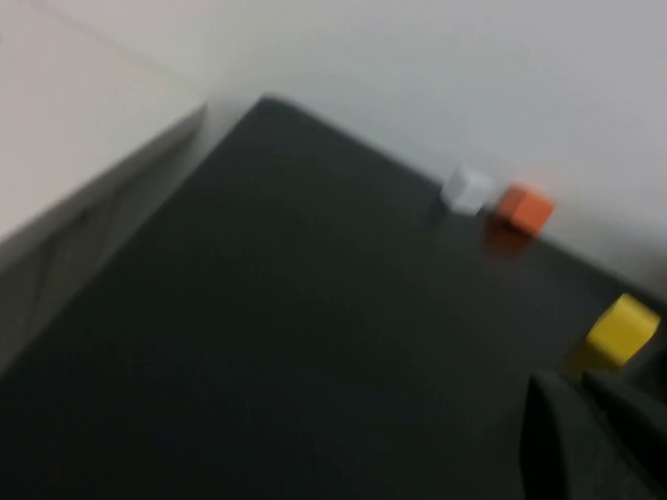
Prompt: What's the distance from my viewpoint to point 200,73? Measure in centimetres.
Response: Approximately 63.9 centimetres

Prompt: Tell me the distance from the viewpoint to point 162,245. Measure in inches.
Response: Approximately 14.8 inches

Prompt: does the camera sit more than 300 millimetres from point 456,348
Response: Yes

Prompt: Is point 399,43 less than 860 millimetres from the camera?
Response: Yes

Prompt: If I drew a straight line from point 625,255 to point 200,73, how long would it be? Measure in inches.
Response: Approximately 19.0 inches

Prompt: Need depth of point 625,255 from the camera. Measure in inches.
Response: Approximately 26.5 inches

